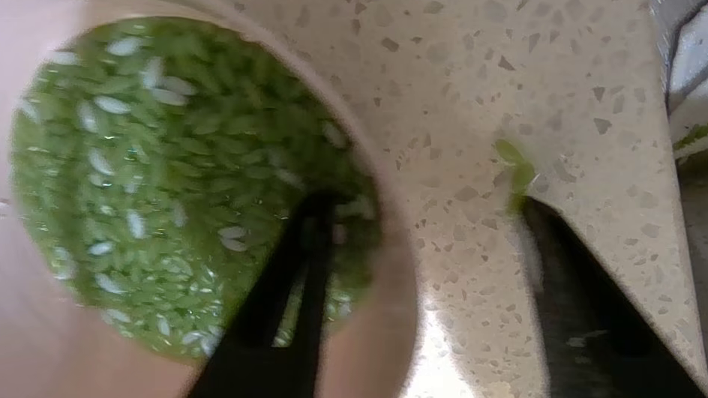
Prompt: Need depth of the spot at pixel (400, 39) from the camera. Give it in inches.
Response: That's 4.9 in.

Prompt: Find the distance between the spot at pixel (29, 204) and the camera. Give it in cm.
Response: Approximately 14.1 cm.

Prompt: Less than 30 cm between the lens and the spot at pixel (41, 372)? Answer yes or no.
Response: Yes.

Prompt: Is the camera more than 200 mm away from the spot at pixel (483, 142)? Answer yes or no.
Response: No.

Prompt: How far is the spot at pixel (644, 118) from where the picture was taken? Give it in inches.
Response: Estimated at 4.6 in.

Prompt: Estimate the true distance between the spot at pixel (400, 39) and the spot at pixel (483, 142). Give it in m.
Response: approx 0.035 m

